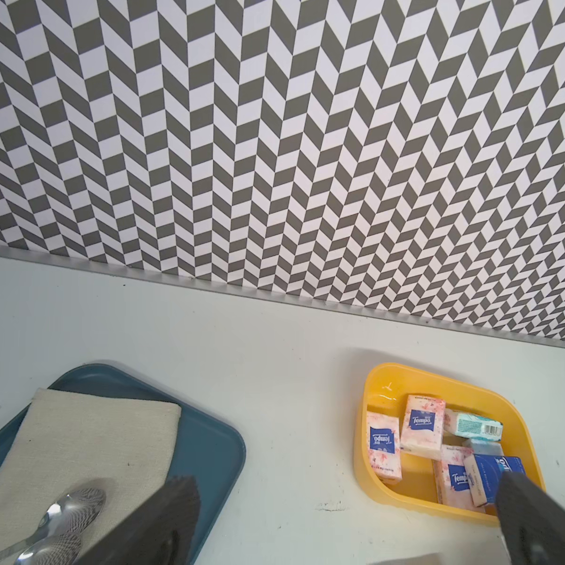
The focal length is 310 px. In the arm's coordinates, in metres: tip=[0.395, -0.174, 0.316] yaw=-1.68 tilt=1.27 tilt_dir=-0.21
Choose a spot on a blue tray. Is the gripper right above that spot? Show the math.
Blue tray: pixel (209, 454)
Where the gripper would land: below the image
Error right in the image ≈ -0.043 m
Error up in the image ≈ 0.104 m
Image right, in the arm's axes = (cos(yaw), sin(yaw)) = (cos(-1.68), sin(-1.68)) = (-0.109, -0.994)
Image up, in the arm's axes = (-sin(yaw), cos(yaw)) = (0.994, -0.109)
Move = error right × image right + error up × image up = -0.043 × (-0.109, -0.994) + 0.104 × (0.994, -0.109) = (0.108, 0.031) m
Goal = tip + move = (0.395, -0.174) + (0.108, 0.031) = (0.503, -0.143) m
Length of the move = √(0.108² + 0.031²) = 0.112 m
Lined up (within 0.02 m)? 0.112 ≥ 0.02, so no
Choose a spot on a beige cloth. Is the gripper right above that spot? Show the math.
Beige cloth: pixel (83, 438)
Where the gripper would land: below the image
Error right in the image ≈ -0.170 m
Error up in the image ≈ 0.100 m
Image right, in the arm's axes = (cos(yaw), sin(yaw)) = (cos(-1.68), sin(-1.68)) = (-0.109, -0.994)
Image up, in the arm's axes = (-sin(yaw), cos(yaw)) = (0.994, -0.109)
Move = error right × image right + error up × image up = -0.170 × (-0.109, -0.994) + 0.100 × (0.994, -0.109) = (0.118, 0.158) m
Goal = tip + move = (0.395, -0.174) + (0.118, 0.158) = (0.513, -0.016) m
Length of the move = √(0.118² + 0.158²) = 0.197 m
Lined up (within 0.02 m)? 0.197 ≥ 0.02, so no
